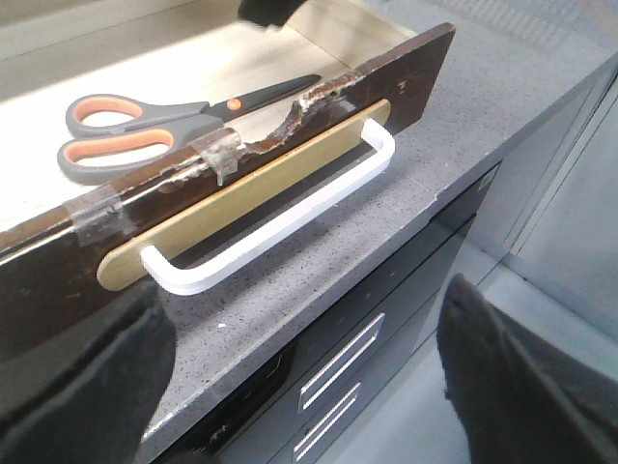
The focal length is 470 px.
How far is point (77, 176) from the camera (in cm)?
27.7
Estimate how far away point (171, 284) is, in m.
0.213
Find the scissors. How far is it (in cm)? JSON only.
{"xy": [168, 125], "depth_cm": 30.9}
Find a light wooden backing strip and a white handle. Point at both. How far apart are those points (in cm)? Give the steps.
Light wooden backing strip: pixel (177, 234), depth ≈ 22.9 cm
White handle: pixel (198, 279), depth ≈ 21.2 cm
Difference in the image plane ≈ 2.4 cm
Depth difference = 22.9 - 21.2 = 1.7 cm
Straight-line distance = √(difference in the image plane² + depth difference²) = √(2.4² + 1.7²) = 2.9 cm
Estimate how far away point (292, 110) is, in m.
0.250
